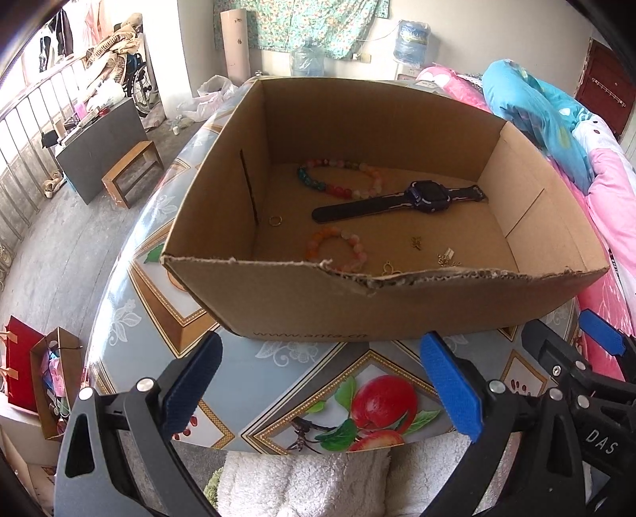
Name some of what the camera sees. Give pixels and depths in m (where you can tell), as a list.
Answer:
- multicoloured bead bracelet (342, 179)
- white fluffy cloth (302, 481)
- open cardboard box (302, 306): 0.110 m
- dark smartwatch (427, 195): 0.255 m
- stool (133, 173): 0.967 m
- table (278, 382): 0.161 m

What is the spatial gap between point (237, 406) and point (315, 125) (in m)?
0.293

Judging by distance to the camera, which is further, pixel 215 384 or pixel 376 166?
pixel 376 166

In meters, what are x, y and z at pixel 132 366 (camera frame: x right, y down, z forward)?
(-0.159, 0.084, 0.152)

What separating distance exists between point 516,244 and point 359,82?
261 millimetres

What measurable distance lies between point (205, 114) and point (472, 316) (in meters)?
1.776

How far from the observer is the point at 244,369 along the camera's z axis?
16.5cm

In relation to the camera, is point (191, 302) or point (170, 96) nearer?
point (191, 302)

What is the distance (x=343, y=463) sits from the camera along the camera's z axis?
143 millimetres

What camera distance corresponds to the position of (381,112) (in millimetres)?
233

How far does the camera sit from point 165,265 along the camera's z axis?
0.081 m

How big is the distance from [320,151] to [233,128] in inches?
6.08

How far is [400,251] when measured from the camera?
0.225 metres

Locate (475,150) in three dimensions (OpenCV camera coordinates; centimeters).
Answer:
(21.4, -16.1, 25.4)

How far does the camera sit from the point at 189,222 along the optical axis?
99 millimetres

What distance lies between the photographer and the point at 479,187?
0.962 ft

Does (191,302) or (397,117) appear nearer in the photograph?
(191,302)

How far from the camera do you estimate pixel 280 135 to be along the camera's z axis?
0.263 m
